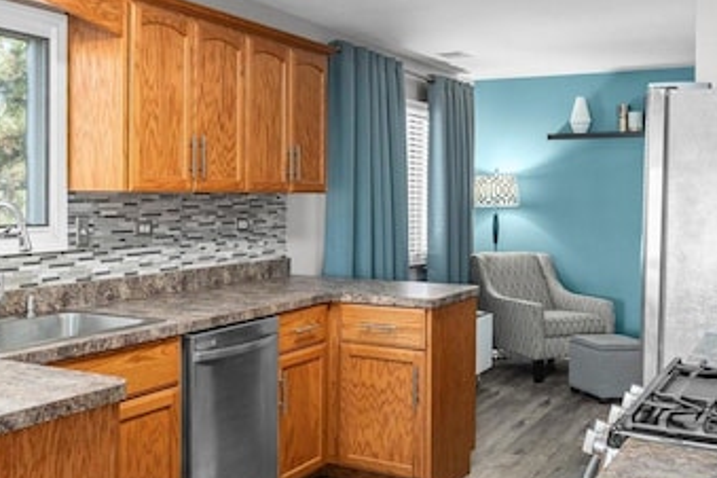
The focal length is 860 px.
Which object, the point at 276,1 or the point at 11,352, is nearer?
the point at 11,352

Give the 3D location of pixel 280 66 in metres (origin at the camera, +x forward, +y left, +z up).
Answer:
(4.13, 0.38, 0.83)

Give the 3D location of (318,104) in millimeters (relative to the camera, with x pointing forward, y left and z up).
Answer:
(4453, 213, 697)

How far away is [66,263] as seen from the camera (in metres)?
3.25

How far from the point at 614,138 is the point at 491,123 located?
1.01 meters

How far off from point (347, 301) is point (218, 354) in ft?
3.06

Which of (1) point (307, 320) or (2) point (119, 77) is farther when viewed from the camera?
(1) point (307, 320)

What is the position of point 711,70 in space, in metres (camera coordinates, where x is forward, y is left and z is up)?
(3.67, -1.40, 0.68)

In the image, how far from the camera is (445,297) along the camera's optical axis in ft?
12.7

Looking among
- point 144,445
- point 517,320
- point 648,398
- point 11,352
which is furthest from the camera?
point 517,320

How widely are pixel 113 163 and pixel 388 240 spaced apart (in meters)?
2.47

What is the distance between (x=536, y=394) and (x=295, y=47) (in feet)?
9.93

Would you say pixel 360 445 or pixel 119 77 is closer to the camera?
pixel 119 77

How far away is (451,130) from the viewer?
6.56 m

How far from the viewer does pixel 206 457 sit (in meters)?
3.06

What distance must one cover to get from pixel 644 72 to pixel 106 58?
16.4 ft

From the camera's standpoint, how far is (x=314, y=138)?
4.42 metres

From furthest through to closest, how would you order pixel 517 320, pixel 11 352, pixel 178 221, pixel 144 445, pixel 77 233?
1. pixel 517 320
2. pixel 178 221
3. pixel 77 233
4. pixel 144 445
5. pixel 11 352

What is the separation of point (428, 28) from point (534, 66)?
189 centimetres

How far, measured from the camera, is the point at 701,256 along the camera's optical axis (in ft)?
9.16

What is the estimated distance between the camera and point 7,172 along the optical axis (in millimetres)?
3051

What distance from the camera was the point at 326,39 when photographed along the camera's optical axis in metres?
5.08

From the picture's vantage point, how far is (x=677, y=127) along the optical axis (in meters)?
2.84
